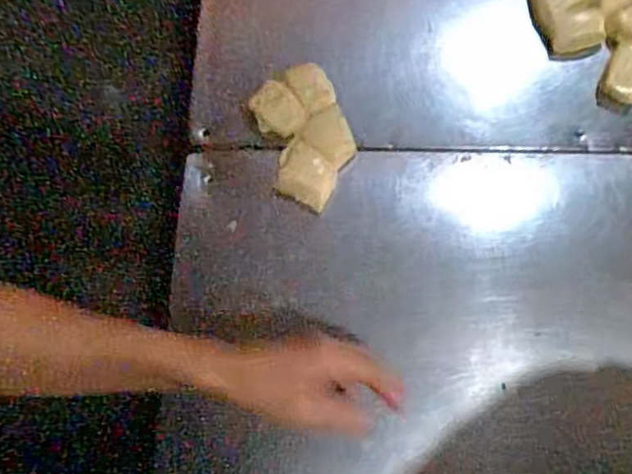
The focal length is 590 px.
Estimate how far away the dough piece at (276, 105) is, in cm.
59.6
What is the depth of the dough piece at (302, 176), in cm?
58.4
